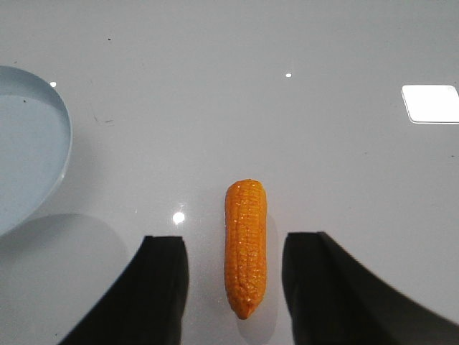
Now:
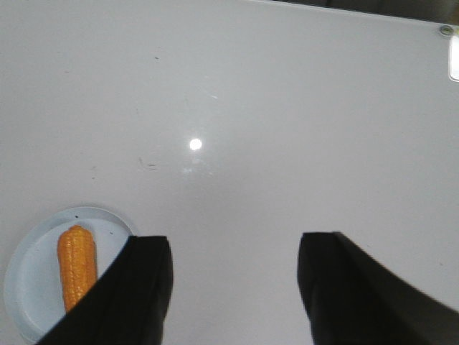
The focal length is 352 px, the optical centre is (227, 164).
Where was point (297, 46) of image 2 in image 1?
[249, 13]
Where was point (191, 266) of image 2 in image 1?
[159, 201]
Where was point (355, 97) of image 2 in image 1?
[314, 39]
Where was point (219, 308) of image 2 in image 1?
[198, 237]
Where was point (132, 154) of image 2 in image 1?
[86, 114]
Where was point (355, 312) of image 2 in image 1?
on the gripper
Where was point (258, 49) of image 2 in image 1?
[212, 20]
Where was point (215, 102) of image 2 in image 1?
[173, 62]
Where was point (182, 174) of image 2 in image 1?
[143, 122]
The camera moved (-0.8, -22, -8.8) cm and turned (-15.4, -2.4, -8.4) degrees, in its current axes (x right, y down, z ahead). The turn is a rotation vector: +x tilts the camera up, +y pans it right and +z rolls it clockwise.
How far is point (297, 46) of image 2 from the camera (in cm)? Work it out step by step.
In image 1: (249, 13)
Lens distortion: small
With the camera's turn undone = (249, 13) rotated by (15.4, 2.4, 8.4) degrees = (303, -111)
Disparity in y = -111 − 46 = -157 px
Pixels from centre = -111 − 164 = -275 px
Depth = (focal length × move down − pixels from centre × move ahead) ÷ disparity = (352 × (-22) − (-275) × (-8.8)) ÷ (-157) = (-7744 − 2420) ÷ (-157) = -10164 ÷ (-157) = 64.7 cm
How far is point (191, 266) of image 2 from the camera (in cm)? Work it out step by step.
In image 1: (159, 201)
Lens distortion: small
With the camera's turn undone = (159, 201) rotated by (15.4, 2.4, 8.4) degrees = (176, 97)
Disparity in y = 97 − 266 = -169 px
Pixels from centre = 97 − 164 = -67 px
Depth = (focal length × move down − pixels from centre × move ahead) ÷ disparity = (352 × (-22) − (-67) × (-8.8)) ÷ (-169) = (-7744 − 589.6) ÷ (-169) = -8333.6 ÷ (-169) = 49.3 cm
